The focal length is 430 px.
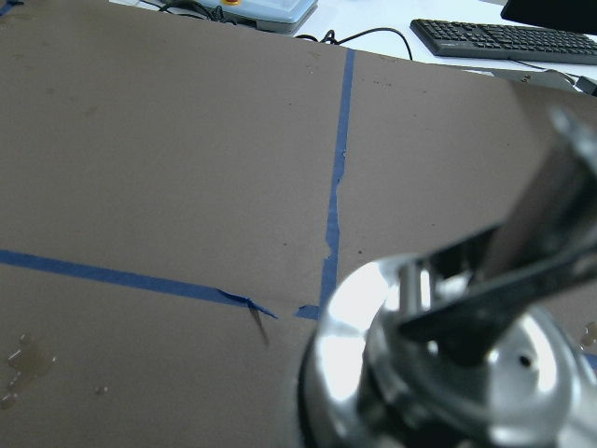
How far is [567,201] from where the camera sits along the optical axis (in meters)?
0.10

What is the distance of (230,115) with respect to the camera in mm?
413

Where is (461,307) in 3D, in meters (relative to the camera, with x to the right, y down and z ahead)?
(0.051, 0.027, 0.135)

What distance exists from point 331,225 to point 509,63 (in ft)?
2.40

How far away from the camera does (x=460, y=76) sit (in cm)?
54.8

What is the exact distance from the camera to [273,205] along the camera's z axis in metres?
0.34

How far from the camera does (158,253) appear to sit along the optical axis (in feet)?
0.94

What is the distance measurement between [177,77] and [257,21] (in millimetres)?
394

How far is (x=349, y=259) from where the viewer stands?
1.014ft

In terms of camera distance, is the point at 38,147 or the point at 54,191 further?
the point at 38,147

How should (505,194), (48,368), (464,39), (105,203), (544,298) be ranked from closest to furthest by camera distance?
1. (544,298)
2. (48,368)
3. (105,203)
4. (505,194)
5. (464,39)

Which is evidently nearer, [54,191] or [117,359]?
[117,359]

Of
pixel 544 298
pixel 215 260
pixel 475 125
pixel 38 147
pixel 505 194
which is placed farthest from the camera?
pixel 475 125

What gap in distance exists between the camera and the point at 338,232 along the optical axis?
326 millimetres

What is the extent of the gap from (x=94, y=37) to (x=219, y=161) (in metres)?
0.25

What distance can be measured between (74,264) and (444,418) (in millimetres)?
230

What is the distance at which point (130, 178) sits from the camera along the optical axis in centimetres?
33.2

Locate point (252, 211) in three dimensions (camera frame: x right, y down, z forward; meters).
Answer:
(-0.036, -0.008, 0.328)

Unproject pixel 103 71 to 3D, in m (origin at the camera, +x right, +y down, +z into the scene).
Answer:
(-0.197, -0.152, 0.433)

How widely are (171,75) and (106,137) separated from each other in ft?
0.40

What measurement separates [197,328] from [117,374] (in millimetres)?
48

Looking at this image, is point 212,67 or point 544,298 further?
point 212,67

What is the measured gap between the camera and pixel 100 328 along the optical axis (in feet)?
0.80
